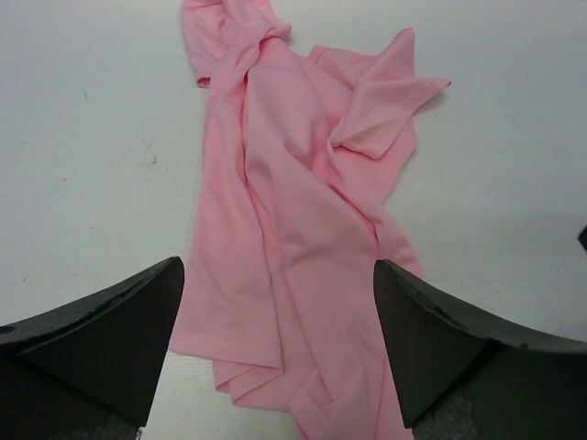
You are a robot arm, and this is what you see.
What's the depth to pixel (441, 135) in mm? 420
I'd like the distance from the camera to pixel (337, 59). Answer in mm. 432
How far from the camera would you say pixel (95, 210) is in mm? 372
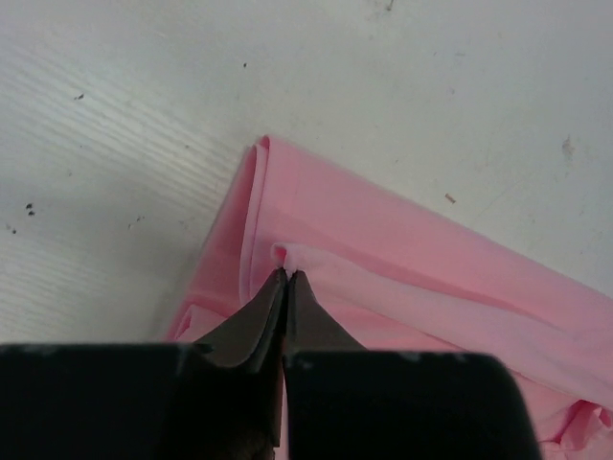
What's the depth to pixel (313, 262) in mm? 210
I'd like the distance from the camera to pixel (477, 280). Answer in mm. 268
How far from the camera would you say pixel (190, 234) is in mm? 184
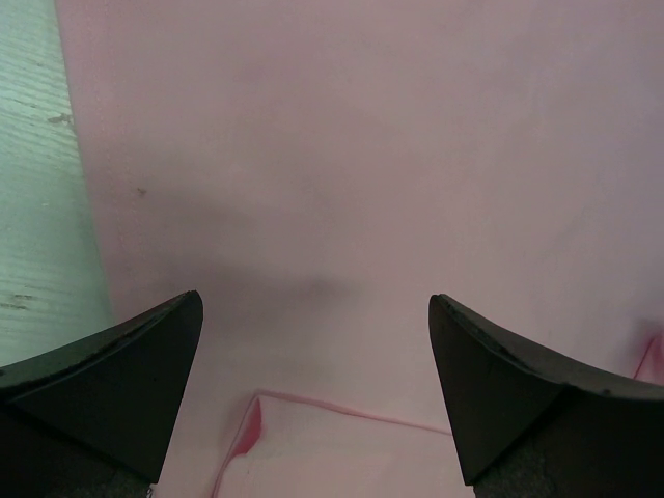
What's the depth to pixel (70, 75) in mm? 147
I'd like the distance from the camera to pixel (353, 217). Answer in mm. 214
How far from the camera would you say pixel (412, 21) is in mm? 211
